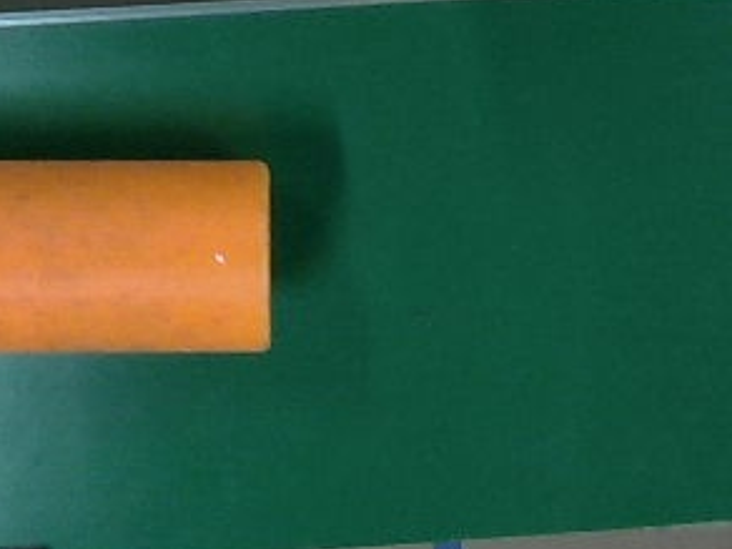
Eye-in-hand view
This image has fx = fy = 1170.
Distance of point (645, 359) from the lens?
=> 322 mm.
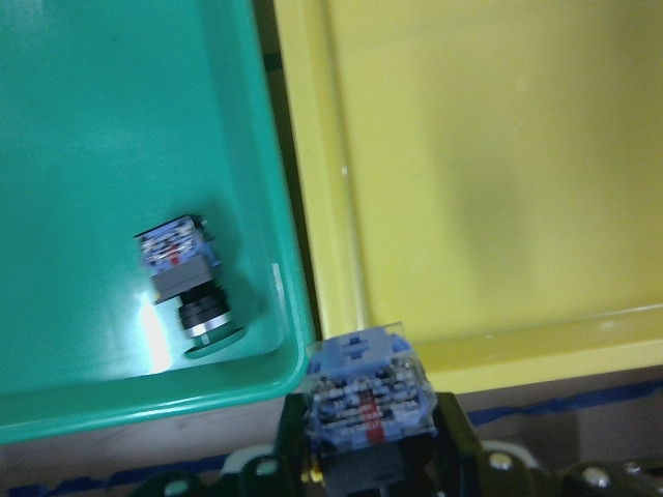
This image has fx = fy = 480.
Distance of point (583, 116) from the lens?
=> 280 mm.
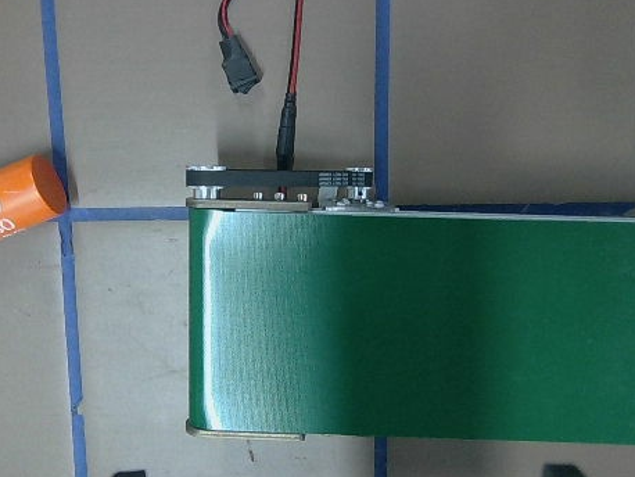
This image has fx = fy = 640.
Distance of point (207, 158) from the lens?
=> 473 mm.
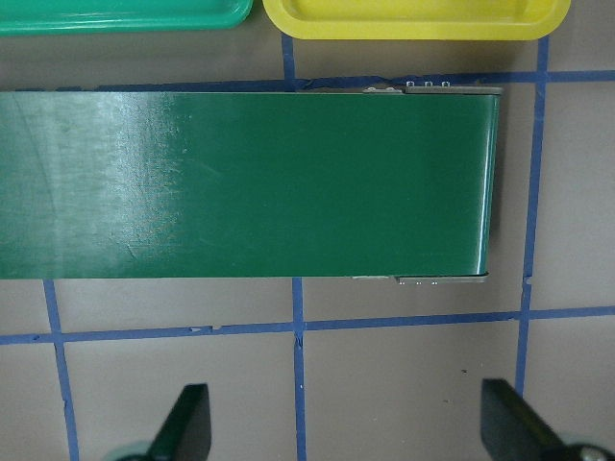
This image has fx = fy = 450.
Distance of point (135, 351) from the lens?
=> 463 mm.
